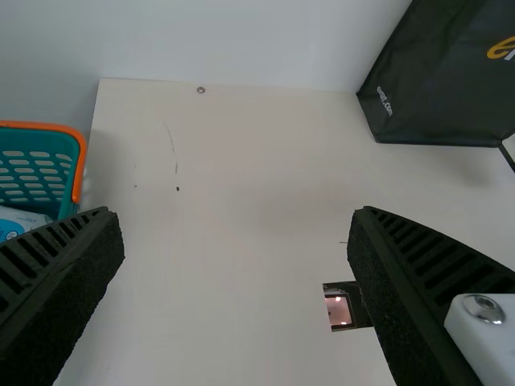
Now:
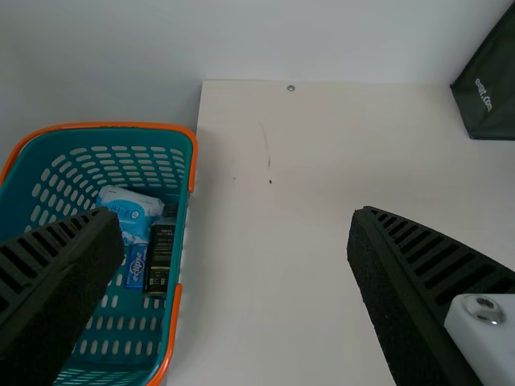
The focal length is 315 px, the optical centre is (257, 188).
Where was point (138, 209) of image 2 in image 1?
[15, 229]
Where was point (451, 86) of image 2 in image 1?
[357, 94]
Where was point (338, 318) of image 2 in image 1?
[254, 335]
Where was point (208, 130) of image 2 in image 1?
[103, 133]
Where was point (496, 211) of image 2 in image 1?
[401, 211]
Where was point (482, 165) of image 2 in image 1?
[387, 167]
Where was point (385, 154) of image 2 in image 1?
[298, 158]
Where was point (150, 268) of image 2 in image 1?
hidden
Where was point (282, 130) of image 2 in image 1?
[190, 133]
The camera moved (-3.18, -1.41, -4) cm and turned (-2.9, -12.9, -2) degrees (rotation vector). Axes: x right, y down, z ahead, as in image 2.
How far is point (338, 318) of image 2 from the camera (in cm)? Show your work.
Same point in image 1: (254, 335)
Lens distortion: small
With the camera's turn undone = (254, 335) rotated by (2.9, 12.9, 2) degrees = (320, 320)
Shift in x = 320 - 338 = -18 px
Pixels from centre = 320 - 257 = 63 px
Depth = (focal length · move right - pixels from centre · move ahead) / shift = (315 · (-3.18) - 63 · (-4)) / (-18) = (-1001.7 - (-252)) / (-18) = -749.7 / (-18) = 41.7 cm
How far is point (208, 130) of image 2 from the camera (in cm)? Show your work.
Same point in image 1: (103, 133)
Lens distortion: small
With the camera's turn undone = (103, 133) rotated by (2.9, 12.9, 2) degrees = (184, 117)
Shift in x = 184 - 208 = -24 px
Pixels from centre = 184 - 257 = -73 px
Depth = (focal length · move right - pixels from centre · move ahead) / shift = (315 · (-3.18) - (-73) · (-4)) / (-24) = (-1001.7 - 292) / (-24) = -1293.7 / (-24) = 53.9 cm
